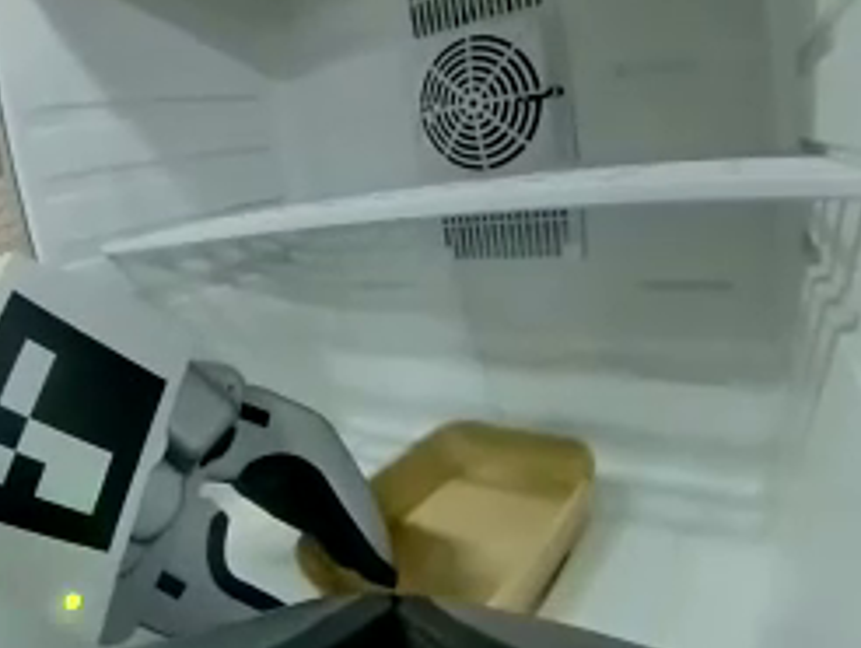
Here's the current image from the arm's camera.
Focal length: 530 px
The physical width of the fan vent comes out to 0.080 m.
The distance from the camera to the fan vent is 0.304 m.
